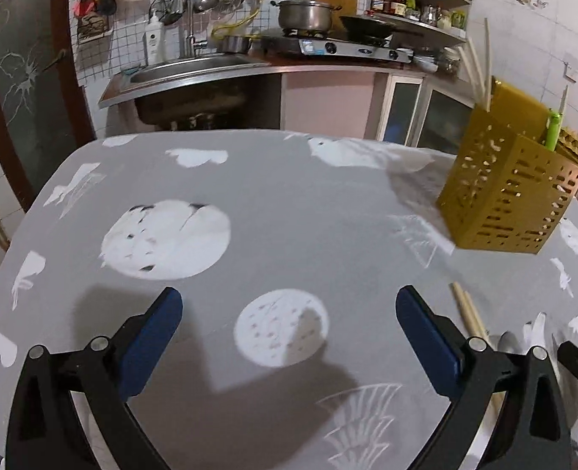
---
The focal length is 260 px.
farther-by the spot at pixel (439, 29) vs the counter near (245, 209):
85 centimeters
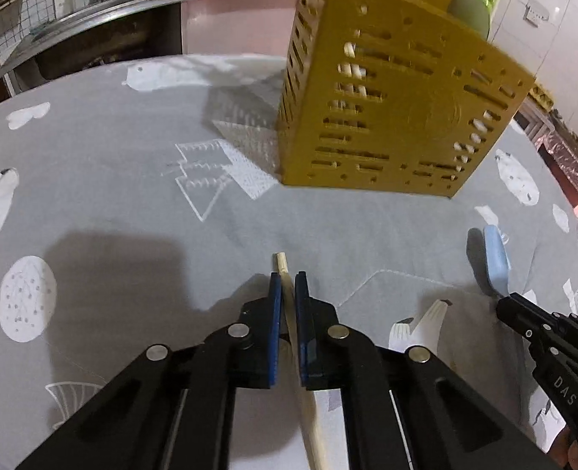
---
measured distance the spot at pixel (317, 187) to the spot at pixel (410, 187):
7 centimeters
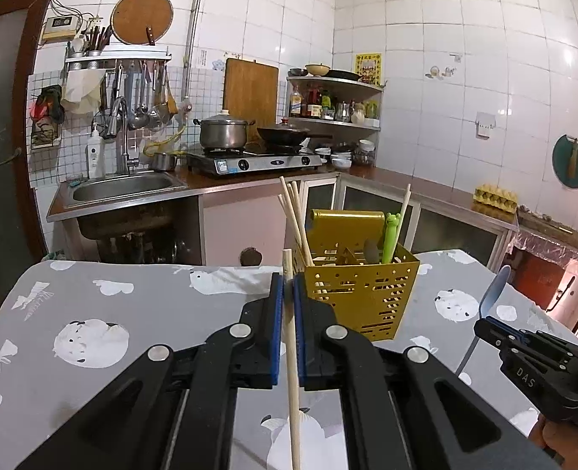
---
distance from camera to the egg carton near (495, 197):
114 centimeters
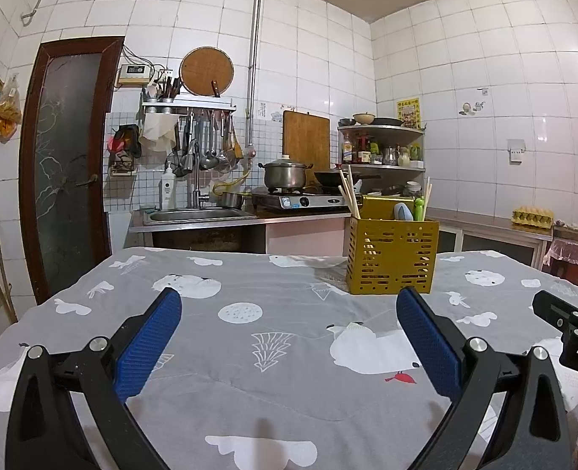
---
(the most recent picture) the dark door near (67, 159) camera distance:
109 centimeters
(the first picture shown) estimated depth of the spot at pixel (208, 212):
23 centimeters
